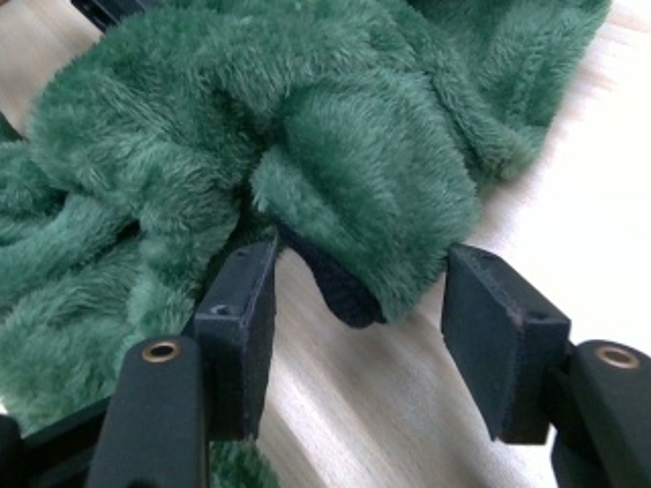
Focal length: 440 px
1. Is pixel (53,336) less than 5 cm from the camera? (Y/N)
N
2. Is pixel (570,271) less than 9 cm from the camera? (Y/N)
N
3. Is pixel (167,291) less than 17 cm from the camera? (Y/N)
Y
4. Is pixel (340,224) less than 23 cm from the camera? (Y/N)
Y
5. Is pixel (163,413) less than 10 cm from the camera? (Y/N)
Y
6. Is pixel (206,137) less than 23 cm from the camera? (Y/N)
Y
